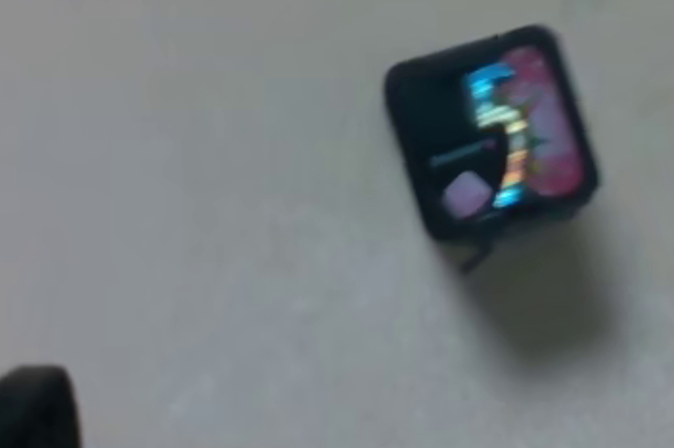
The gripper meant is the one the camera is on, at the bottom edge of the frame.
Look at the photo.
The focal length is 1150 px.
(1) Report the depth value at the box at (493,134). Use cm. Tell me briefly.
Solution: The scene depth at the box at (493,134) is 25.4 centimetres.
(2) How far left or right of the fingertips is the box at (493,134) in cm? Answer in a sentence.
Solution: The horizontal offset in the image from the tool tip to the box at (493,134) is 0.4 centimetres to the left.
